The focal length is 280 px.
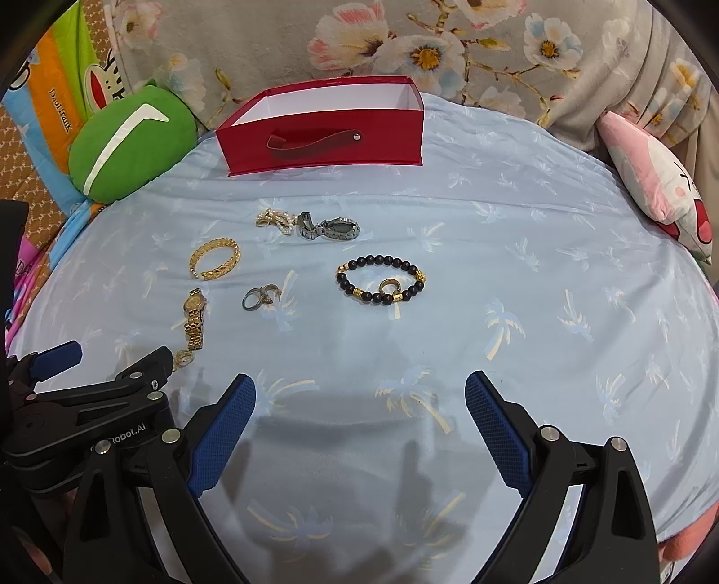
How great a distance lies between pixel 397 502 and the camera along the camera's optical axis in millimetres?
129

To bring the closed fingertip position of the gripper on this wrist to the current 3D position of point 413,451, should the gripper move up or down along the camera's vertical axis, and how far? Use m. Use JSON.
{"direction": "down", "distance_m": 0.054}

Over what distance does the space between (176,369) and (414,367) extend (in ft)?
0.614

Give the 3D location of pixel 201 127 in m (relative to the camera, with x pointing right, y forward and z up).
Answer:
(-0.432, 0.551, 0.472)

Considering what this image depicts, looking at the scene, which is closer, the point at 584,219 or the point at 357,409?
the point at 357,409

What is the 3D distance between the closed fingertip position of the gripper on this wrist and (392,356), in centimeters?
6.6

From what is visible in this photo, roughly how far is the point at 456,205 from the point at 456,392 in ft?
0.757

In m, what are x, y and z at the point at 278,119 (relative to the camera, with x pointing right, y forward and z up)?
(-0.120, 0.330, 0.266)

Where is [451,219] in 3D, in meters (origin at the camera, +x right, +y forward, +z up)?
(0.101, 0.291, 0.092)

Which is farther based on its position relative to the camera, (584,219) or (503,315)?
(584,219)

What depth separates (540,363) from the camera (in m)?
0.179

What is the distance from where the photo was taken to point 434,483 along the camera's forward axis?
0.135m

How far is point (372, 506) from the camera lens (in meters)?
0.128

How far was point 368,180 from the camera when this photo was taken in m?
0.356

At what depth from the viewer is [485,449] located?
0.144 metres

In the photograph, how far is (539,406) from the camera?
0.158m

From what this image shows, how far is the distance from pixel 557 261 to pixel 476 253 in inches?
4.04

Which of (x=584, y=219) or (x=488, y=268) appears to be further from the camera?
(x=584, y=219)

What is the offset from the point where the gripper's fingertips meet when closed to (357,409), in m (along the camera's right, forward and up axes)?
(-0.004, 0.039, -0.032)

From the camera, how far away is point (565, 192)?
35.9 cm

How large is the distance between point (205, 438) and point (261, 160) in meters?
0.439

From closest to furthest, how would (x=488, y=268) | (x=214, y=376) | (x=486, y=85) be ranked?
(x=214, y=376)
(x=488, y=268)
(x=486, y=85)

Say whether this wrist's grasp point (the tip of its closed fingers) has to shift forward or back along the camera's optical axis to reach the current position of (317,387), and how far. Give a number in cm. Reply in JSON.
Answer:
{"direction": "forward", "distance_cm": 5.0}

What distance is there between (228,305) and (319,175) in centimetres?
24.4

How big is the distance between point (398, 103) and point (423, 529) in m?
0.679

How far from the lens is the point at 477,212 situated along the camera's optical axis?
301 mm

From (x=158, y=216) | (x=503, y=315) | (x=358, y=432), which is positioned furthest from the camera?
(x=158, y=216)
